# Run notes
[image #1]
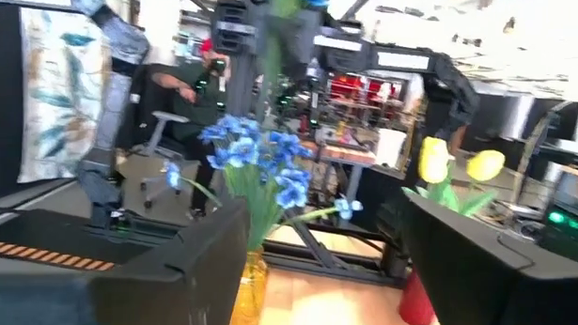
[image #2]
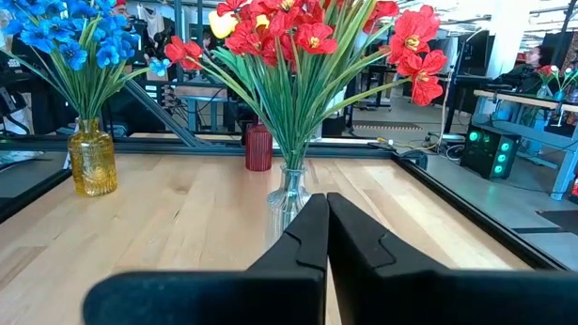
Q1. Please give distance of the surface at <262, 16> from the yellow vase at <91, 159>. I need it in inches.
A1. That's roughly 15.9 inches.

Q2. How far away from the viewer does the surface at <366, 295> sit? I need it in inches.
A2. 2.5 inches from the camera.

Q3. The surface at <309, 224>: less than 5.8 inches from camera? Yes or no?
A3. Yes

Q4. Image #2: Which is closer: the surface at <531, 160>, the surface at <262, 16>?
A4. the surface at <262, 16>

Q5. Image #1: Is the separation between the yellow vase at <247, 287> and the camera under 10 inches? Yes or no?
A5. No

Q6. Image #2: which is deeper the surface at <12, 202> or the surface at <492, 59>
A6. My answer is the surface at <492, 59>.

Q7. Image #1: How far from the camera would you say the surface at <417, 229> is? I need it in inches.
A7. About 3.7 inches.

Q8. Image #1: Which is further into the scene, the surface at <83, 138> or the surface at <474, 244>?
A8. The surface at <83, 138>, by depth.

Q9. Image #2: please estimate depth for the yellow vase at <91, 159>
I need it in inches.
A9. Maybe 19.8 inches.

